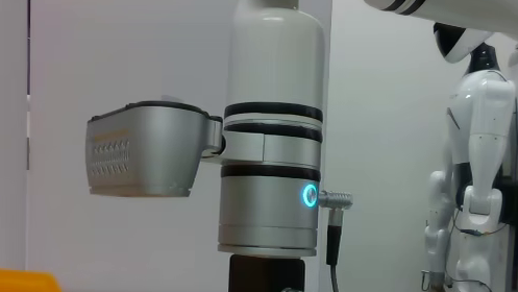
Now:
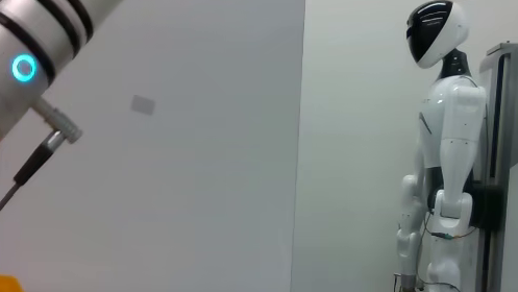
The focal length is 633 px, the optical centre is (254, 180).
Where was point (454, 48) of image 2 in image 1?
[483, 42]
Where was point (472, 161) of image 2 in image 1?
[502, 156]
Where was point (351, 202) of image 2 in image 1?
[378, 199]
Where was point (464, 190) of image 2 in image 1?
[493, 186]
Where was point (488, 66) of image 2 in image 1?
[517, 60]
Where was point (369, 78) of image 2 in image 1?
[395, 74]
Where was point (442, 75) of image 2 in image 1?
[470, 70]
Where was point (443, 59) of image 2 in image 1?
[471, 54]
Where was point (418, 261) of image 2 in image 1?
[446, 258]
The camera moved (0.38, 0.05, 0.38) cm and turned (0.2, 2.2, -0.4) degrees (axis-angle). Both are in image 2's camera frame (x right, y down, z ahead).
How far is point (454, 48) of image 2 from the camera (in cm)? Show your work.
In image 1: (483, 42)
Lens distortion: small
With the camera's turn undone = (483, 42) rotated by (-0.2, -2.2, 0.4) degrees = (457, 48)
Parallax in x = 457 - 454 = 3 px, too small to triangulate
Depth ≈ 202.8 cm
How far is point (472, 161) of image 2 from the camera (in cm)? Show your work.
In image 1: (502, 156)
Lens distortion: small
With the camera's turn undone = (502, 156) rotated by (-0.2, -2.2, 0.4) degrees = (474, 160)
Parallax in x = 474 - 472 = 2 px, too small to triangulate
Depth ≈ 185.2 cm
